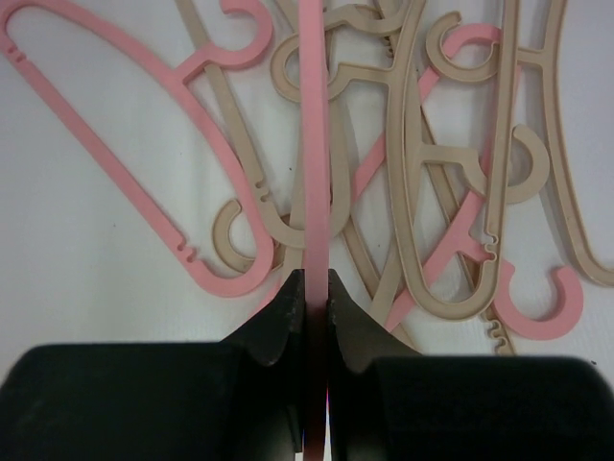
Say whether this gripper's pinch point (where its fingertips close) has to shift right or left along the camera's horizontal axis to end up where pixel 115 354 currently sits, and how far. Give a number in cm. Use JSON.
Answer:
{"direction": "left", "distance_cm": 1.9}

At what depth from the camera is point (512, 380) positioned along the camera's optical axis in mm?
32

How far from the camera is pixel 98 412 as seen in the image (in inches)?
1.23

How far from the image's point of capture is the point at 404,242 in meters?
0.318

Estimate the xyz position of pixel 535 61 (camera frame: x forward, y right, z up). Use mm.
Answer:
(363, 219, 166)

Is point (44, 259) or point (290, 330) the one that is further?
point (44, 259)

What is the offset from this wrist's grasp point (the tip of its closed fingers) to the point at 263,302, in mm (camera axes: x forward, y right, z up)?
(171, -42, -41)

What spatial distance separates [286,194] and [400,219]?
10.7 cm

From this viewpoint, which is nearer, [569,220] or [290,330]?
[290,330]

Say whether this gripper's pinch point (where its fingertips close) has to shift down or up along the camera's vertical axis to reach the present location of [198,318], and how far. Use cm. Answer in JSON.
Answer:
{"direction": "down", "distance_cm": 5.8}

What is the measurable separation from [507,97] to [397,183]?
0.137 meters

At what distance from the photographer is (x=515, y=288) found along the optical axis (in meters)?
0.329

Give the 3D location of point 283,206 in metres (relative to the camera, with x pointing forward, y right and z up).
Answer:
(0.347, -0.026, 0.023)

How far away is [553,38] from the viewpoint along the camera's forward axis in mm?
371

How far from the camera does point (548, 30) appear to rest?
1.224 feet

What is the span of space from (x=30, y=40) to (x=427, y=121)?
1.410ft

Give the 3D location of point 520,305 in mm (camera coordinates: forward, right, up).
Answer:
(326, 183, -65)

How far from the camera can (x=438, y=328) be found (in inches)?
12.72

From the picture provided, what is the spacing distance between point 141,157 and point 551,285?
40.0cm

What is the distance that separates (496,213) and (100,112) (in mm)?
395

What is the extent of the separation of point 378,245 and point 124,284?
234 millimetres

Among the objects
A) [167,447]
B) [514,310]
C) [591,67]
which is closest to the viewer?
[167,447]

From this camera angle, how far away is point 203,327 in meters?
0.329

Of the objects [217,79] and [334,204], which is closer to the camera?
[334,204]

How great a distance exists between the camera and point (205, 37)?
0.390 meters

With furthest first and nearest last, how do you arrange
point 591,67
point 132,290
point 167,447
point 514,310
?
point 591,67, point 132,290, point 514,310, point 167,447

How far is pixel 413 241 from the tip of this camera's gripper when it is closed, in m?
0.187
